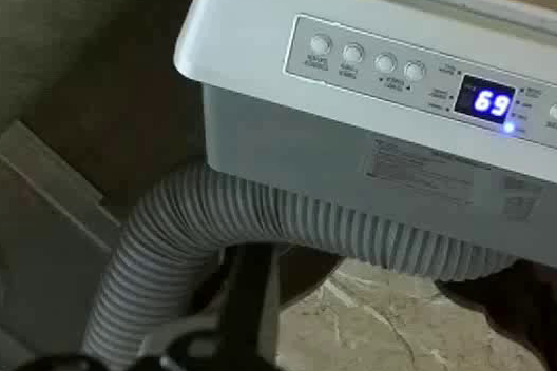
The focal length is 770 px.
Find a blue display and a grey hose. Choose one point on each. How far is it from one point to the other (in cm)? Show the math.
Blue display: at (486, 96), depth ~ 58.7 cm
Grey hose: at (205, 212), depth ~ 97.9 cm
Gap across the image ~ 30.5 cm
Depth gap = 97.9 - 58.7 = 39.2 cm
Total distance = sqrt(gap across the image**2 + depth gap**2) = sqrt(30.5**2 + 39.2**2) = 49.7 cm
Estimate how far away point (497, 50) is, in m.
0.572
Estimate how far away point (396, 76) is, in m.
0.591
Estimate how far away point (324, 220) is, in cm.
93.7
